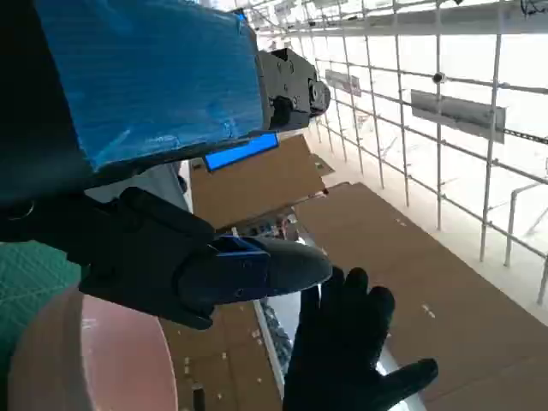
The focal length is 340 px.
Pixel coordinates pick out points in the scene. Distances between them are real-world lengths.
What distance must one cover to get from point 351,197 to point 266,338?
5.822 feet

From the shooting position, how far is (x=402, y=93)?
3.714 metres

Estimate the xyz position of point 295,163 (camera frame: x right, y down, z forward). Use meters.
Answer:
(0.263, -0.501, 3.882)

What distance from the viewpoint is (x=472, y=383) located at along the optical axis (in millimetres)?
1848

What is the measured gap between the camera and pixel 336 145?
5321 mm

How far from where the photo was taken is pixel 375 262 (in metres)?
2.777

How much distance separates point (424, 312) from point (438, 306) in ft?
0.358

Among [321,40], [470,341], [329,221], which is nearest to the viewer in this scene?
[470,341]

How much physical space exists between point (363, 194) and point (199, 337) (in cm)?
217.5

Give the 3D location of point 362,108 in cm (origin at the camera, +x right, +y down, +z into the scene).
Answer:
(125.3, -138.7, 468.5)

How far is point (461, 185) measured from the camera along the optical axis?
3.331 meters

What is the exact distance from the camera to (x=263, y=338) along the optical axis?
252.5 centimetres

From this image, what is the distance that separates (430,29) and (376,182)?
1.970 metres

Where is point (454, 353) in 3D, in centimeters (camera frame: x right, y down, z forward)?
(109.6, 88.1, 201.0)

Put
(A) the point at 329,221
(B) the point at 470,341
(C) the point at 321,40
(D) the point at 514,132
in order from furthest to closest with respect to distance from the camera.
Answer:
(C) the point at 321,40 → (A) the point at 329,221 → (D) the point at 514,132 → (B) the point at 470,341

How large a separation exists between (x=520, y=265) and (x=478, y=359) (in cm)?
131.2

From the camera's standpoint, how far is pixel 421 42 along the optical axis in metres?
3.259

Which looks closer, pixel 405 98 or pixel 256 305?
pixel 256 305

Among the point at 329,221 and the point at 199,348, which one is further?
the point at 329,221

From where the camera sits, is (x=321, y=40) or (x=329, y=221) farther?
(x=321, y=40)

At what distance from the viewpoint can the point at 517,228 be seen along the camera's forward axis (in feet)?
9.332

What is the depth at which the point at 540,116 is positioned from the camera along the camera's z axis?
239.7 cm

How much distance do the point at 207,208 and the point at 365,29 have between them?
106.77 inches
